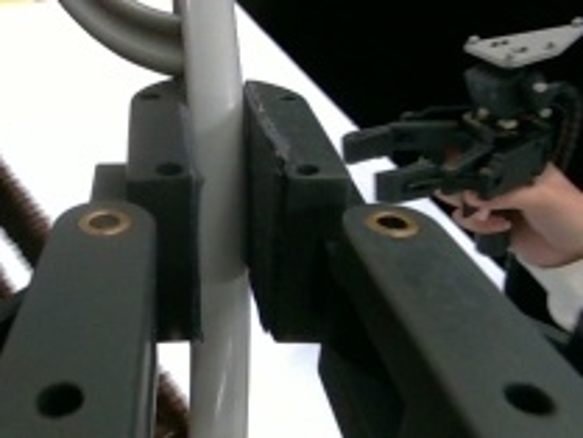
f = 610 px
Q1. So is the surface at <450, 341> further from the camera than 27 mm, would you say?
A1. yes

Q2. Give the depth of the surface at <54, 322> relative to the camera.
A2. Somewhere near 58 mm.

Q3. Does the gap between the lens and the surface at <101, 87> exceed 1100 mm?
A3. no

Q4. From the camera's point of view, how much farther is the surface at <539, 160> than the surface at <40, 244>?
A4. Depth difference is 223 mm.

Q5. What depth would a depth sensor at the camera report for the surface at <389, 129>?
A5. Estimated at 490 mm.

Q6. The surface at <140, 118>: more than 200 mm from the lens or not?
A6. no

